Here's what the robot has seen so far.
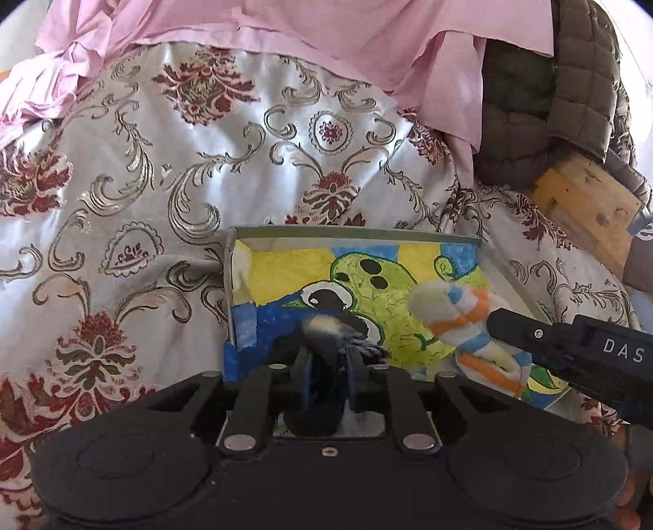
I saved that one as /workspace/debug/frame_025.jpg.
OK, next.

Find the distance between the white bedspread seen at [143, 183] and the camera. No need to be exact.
About 0.26 metres from the camera.

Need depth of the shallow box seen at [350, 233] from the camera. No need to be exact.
Its depth is about 0.34 metres.

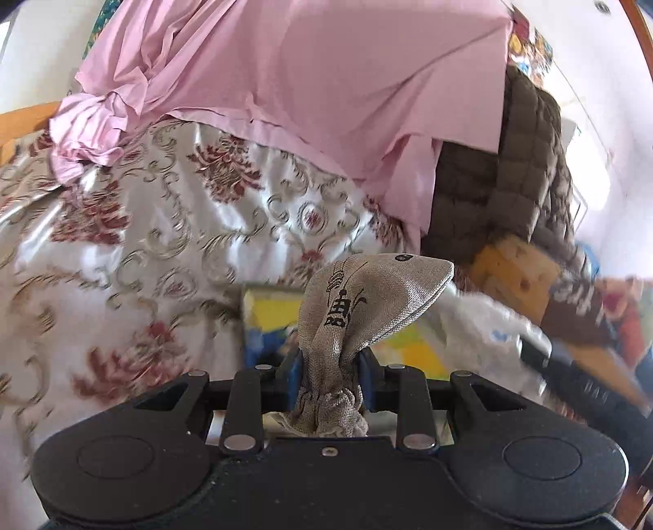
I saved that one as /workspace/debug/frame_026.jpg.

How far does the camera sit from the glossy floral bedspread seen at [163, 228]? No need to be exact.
0.40 metres or so.

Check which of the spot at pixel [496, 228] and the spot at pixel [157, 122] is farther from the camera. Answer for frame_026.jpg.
My answer is the spot at pixel [496, 228].

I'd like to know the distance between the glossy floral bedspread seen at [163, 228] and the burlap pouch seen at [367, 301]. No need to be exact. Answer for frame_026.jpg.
About 0.38 metres.

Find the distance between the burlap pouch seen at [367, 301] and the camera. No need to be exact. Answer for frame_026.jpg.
Approximately 0.13 metres.

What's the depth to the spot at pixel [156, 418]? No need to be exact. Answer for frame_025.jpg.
Looks like 0.06 metres.

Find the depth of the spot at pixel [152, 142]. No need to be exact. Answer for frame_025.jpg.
I'd estimate 0.27 metres.

